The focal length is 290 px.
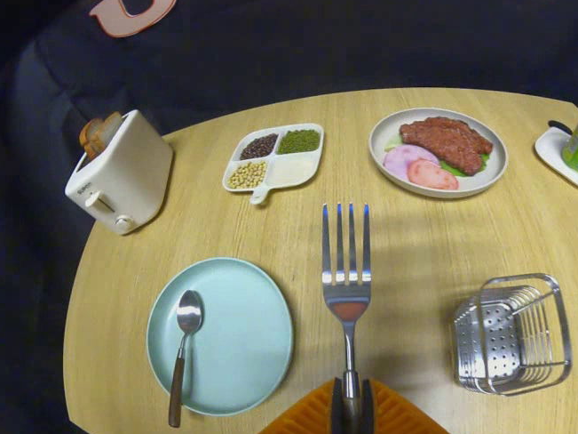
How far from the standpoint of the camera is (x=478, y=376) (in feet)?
0.596

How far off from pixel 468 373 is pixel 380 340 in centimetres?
10.1

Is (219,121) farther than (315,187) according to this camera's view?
Yes

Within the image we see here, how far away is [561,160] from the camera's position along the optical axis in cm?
32.0

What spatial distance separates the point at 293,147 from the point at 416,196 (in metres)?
0.229

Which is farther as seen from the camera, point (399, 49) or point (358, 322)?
point (399, 49)

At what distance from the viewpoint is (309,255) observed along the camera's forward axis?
1.171 ft

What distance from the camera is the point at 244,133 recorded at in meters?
0.609

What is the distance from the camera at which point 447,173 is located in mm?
355

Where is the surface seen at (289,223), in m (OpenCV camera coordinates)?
(0.001, 0.010, 0.401)

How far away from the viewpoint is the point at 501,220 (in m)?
0.301

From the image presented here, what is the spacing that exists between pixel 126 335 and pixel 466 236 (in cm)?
52.7

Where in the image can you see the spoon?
[183, 351]

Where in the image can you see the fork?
[346,276]

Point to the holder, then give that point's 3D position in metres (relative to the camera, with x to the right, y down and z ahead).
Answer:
(513,335), at (0.226, 0.133, 0.207)

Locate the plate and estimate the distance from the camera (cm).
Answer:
(244,338), 30.8 cm

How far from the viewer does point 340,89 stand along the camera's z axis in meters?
0.659

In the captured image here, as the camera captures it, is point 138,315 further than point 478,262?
Yes

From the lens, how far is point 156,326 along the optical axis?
0.340 m

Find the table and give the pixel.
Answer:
(577, 227)

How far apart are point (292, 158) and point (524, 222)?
0.361 m

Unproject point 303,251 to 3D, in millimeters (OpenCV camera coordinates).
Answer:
(18, 49, 364)
